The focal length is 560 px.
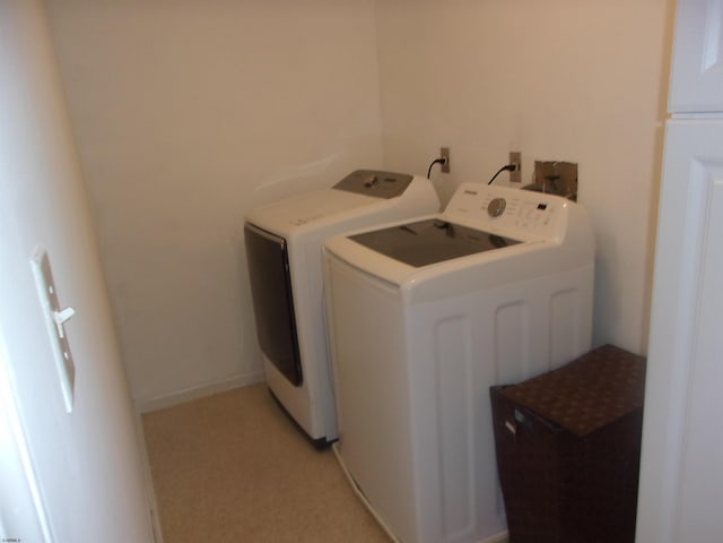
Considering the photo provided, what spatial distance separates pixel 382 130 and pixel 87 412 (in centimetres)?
233

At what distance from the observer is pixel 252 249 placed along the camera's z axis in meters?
2.30

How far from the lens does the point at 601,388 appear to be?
56.8 inches

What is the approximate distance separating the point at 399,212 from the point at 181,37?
1205 mm

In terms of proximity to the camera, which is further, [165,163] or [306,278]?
[165,163]

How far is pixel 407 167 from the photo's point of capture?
2.66 meters

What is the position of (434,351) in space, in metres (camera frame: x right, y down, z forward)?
(0.19, 0.21, 1.44)

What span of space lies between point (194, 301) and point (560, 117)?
1.79 meters

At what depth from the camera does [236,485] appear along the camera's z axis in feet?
6.88

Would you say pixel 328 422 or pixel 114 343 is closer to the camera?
pixel 114 343

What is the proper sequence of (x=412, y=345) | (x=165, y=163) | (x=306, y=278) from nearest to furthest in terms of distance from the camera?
1. (x=412, y=345)
2. (x=306, y=278)
3. (x=165, y=163)

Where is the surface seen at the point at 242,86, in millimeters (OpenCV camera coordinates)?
(-532, -825, 2496)

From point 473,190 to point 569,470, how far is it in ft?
3.20

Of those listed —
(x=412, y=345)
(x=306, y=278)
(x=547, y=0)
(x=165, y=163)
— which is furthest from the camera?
(x=165, y=163)

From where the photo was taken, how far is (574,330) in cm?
166

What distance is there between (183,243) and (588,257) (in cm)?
175

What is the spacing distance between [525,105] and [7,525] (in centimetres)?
186

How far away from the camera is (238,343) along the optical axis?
2.78 metres

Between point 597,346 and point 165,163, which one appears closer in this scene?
point 597,346

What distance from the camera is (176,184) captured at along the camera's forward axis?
98.0 inches

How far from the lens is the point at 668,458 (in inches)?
38.9

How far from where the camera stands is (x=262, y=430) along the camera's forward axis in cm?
243

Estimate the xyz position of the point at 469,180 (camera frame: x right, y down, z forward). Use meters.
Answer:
(0.43, -0.36, 2.24)
